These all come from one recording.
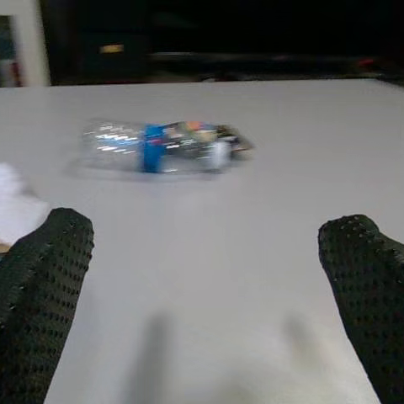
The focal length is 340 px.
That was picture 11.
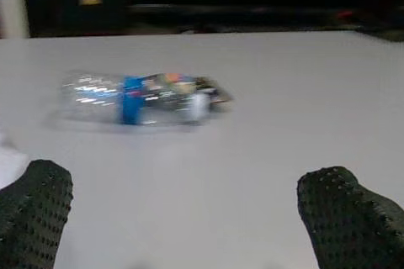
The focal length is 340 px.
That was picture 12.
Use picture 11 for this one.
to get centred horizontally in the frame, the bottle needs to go right.
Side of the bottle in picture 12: left.
